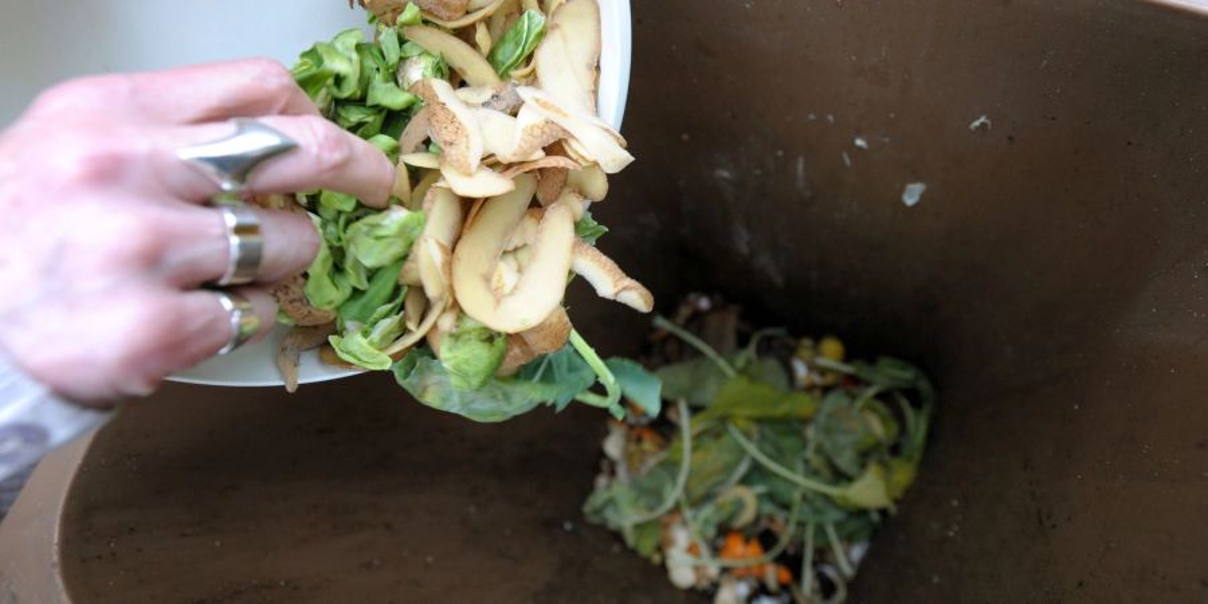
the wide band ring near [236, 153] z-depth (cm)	33.1
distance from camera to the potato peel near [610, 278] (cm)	42.6
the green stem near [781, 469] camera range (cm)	63.4
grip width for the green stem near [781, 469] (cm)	0.5
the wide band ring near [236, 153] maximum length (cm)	2.8
